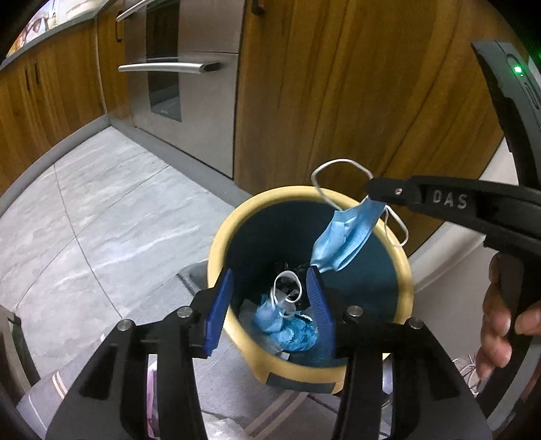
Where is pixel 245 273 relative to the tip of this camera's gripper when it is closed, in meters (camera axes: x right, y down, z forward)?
(-0.038, 0.052, 0.215)

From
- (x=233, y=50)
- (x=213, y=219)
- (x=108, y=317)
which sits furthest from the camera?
(x=213, y=219)

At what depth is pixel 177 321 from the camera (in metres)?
0.072

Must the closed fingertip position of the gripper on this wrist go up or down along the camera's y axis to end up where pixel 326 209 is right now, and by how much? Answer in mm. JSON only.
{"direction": "up", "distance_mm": 54}

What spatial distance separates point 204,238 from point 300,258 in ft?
0.893

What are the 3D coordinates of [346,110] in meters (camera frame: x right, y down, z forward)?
(0.116, -0.164, 0.259)

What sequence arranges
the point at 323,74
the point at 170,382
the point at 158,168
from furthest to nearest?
the point at 158,168 > the point at 323,74 > the point at 170,382

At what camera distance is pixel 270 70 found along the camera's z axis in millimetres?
279

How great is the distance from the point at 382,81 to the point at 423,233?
255mm

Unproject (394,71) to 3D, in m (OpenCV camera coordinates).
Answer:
(0.164, -0.195, 0.178)

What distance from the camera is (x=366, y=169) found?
29.8cm

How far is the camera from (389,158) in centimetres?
26.3

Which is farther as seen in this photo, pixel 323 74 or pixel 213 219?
pixel 213 219

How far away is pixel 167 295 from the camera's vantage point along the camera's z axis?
209mm

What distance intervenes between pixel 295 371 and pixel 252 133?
397 mm

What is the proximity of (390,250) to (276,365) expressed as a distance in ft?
0.718

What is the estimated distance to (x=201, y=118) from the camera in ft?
1.465

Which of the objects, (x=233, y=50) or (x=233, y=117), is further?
(x=233, y=117)

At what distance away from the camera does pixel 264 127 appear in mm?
364

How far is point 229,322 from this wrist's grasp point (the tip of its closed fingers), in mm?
80

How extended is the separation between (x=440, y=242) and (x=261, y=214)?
0.271 m

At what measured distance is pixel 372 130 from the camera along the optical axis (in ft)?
0.834

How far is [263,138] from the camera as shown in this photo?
0.382m

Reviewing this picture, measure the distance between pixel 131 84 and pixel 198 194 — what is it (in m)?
0.533

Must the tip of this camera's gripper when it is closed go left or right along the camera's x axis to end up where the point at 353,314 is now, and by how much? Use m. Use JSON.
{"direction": "right", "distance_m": 0.036}

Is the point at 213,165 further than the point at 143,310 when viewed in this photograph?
Yes

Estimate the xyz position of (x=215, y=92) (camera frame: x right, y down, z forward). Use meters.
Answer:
(-0.112, -0.275, 0.372)
